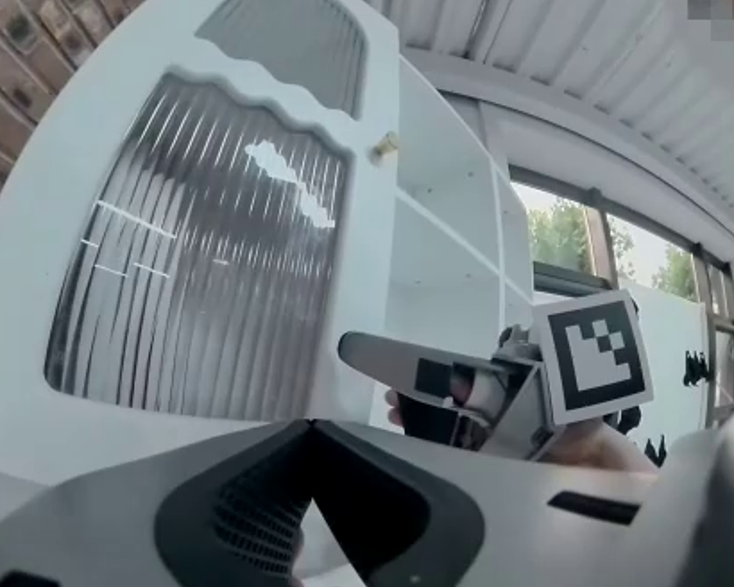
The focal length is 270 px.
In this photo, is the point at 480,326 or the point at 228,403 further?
the point at 480,326

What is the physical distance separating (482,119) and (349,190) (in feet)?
4.596

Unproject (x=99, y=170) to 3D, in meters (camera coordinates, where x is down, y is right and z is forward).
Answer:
(-0.076, -0.160, 0.107)

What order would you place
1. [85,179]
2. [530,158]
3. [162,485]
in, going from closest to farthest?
[162,485]
[85,179]
[530,158]

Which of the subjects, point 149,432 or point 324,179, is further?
point 324,179

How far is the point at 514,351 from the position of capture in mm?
179

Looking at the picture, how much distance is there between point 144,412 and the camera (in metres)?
0.119

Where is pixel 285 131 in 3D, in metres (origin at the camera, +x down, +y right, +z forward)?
(-0.142, -0.067, 0.206)

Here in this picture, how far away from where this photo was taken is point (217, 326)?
0.524 ft

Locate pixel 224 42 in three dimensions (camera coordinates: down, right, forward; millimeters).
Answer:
(-240, -123, 174)

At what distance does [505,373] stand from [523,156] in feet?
5.761

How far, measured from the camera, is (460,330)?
59.1 centimetres

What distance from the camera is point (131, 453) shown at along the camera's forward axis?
0.353ft

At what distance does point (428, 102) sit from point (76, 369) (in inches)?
26.09

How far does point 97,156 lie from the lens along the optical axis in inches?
4.14

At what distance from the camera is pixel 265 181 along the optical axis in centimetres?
19.1

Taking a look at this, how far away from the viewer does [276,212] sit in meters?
0.194

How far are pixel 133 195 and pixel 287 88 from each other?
165 mm

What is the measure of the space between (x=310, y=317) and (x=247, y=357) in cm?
5.5

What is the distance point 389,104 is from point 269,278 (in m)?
0.262

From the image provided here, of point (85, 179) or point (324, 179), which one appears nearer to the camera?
point (85, 179)

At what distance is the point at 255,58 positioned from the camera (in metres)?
0.193

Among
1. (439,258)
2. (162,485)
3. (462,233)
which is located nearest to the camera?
(162,485)
